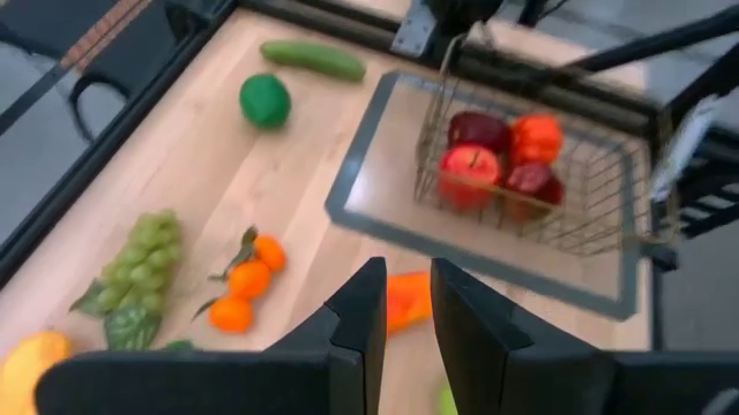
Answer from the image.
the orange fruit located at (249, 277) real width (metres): 0.044
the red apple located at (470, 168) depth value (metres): 0.450
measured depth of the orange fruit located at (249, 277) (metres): 0.387
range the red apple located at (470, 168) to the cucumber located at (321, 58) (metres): 0.289
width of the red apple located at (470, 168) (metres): 0.072
